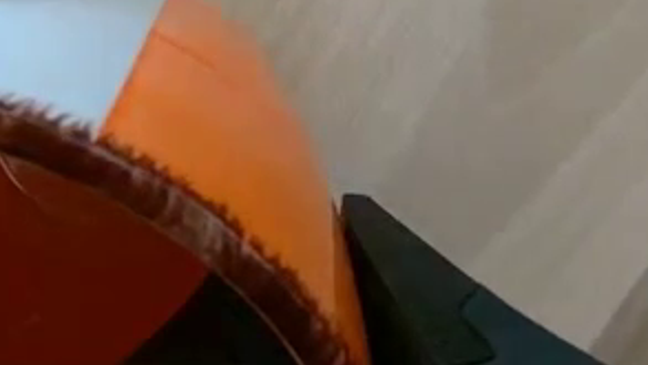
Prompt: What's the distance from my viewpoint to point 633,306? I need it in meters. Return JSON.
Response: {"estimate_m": 0.247}

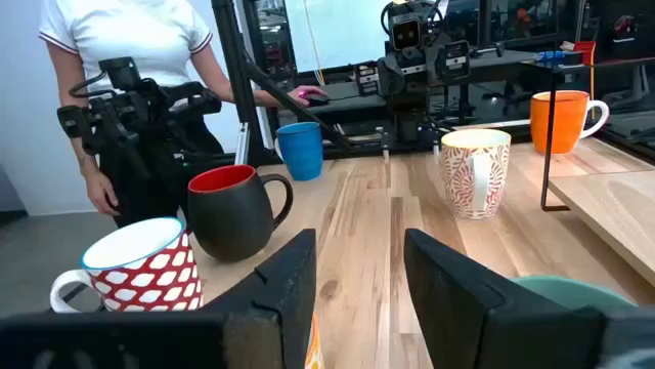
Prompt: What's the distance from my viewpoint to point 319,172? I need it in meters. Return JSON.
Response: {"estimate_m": 0.693}

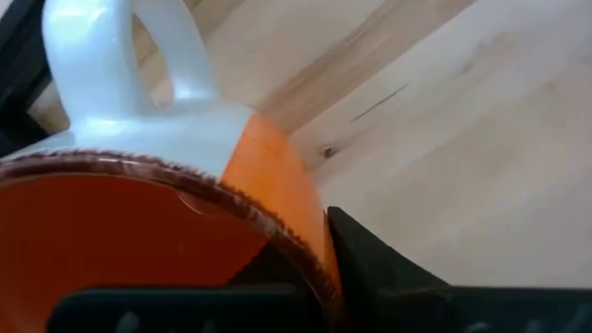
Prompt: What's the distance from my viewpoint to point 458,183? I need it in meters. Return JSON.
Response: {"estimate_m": 0.148}

